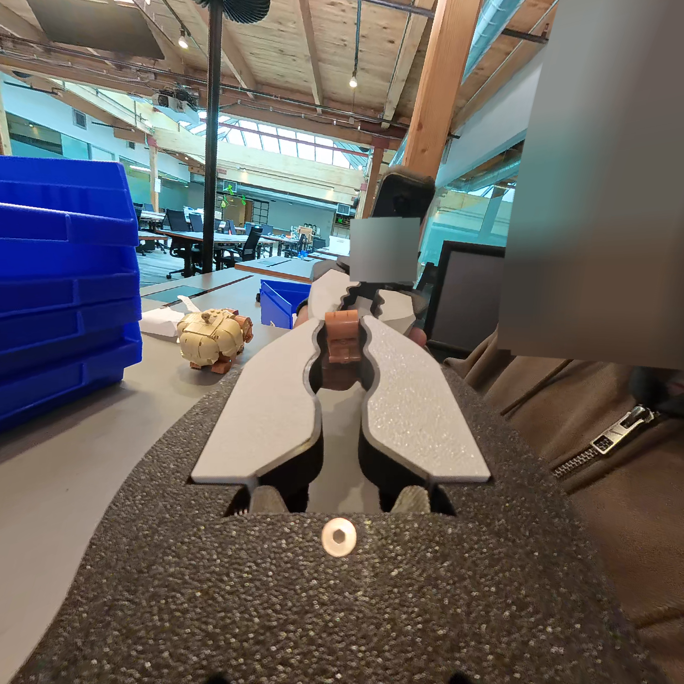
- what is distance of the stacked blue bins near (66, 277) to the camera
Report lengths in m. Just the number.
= 0.234
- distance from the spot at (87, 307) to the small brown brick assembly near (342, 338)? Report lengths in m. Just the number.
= 0.257
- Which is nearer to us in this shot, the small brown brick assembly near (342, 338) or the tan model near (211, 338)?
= small brown brick assembly
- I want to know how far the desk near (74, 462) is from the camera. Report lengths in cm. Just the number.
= 22.2
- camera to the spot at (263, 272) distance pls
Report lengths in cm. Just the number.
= 176.6
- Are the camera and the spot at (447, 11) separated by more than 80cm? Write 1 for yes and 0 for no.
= 1
